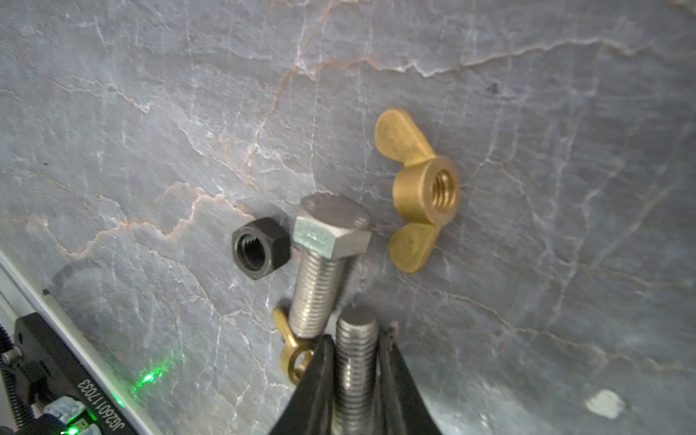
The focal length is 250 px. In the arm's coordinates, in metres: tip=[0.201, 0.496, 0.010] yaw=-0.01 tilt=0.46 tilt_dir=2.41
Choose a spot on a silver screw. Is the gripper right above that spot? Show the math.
Silver screw: pixel (356, 327)
Going straight down, the gripper lands at: (353, 349)
Offset right in the picture ~ 0.005 m
Offset up in the picture ~ 0.015 m
Picture right, in the arm's axes = (cos(yaw), sin(yaw)) = (cos(-0.01), sin(-0.01)) = (1.000, -0.010)
Picture up, in the arm's axes = (-sin(yaw), cos(yaw)) = (0.010, 1.000)
Move = offset right * picture right + offset up * picture up = 0.005 * (1.000, -0.010) + 0.015 * (0.010, 1.000) = (0.005, 0.015) m
Target = tip + move = (0.201, 0.496) + (0.005, 0.015) = (0.206, 0.511) m
Distance to move = sqrt(0.005**2 + 0.015**2) = 0.016 m
Lined up (within 0.02 m)? 0.016 < 0.02, so yes
